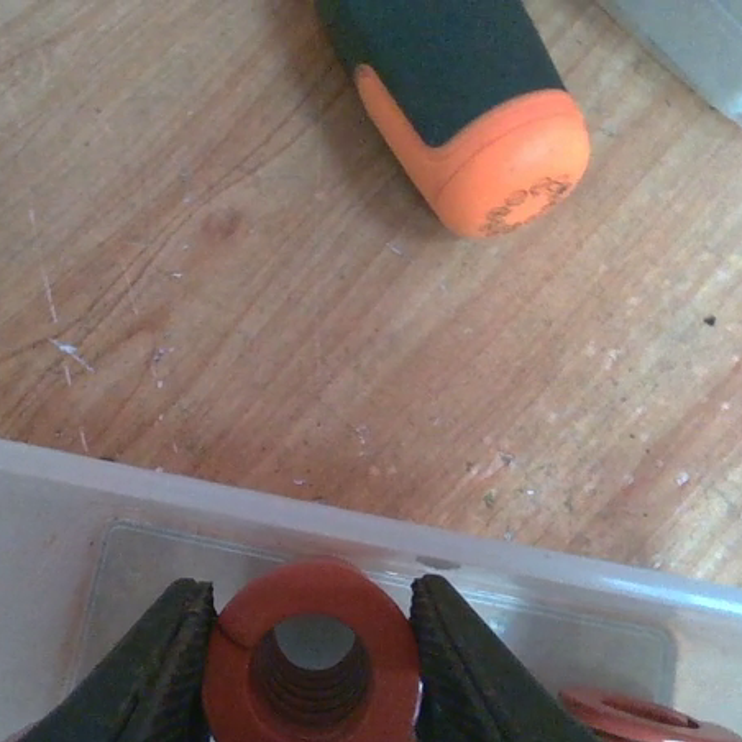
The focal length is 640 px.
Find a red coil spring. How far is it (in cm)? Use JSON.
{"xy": [314, 678], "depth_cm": 10.7}
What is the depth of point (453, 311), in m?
0.149
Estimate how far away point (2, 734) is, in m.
0.133
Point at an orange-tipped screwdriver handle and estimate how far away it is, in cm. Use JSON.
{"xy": [462, 81], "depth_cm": 12.0}
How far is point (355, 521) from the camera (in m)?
0.071
